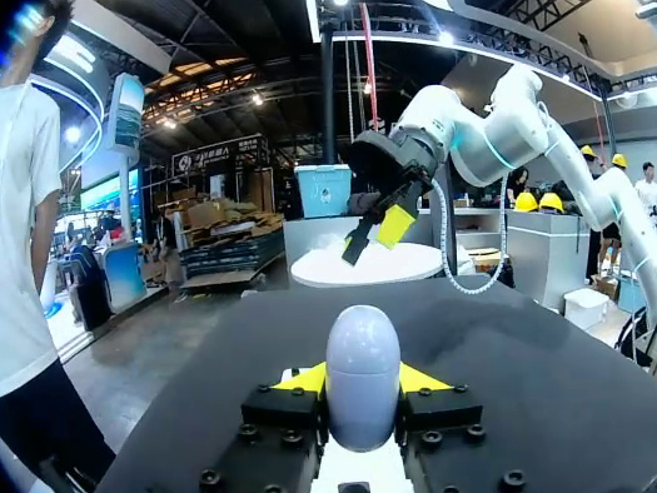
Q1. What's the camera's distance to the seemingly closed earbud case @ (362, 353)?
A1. 0.074m

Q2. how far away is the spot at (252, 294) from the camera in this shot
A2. 0.669m

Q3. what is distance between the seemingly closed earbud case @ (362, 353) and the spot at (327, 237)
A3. 1.309m

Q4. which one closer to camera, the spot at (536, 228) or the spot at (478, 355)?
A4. the spot at (478, 355)

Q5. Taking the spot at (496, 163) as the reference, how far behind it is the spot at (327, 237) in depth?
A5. 1.041m

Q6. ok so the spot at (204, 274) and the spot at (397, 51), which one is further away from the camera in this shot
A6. the spot at (397, 51)

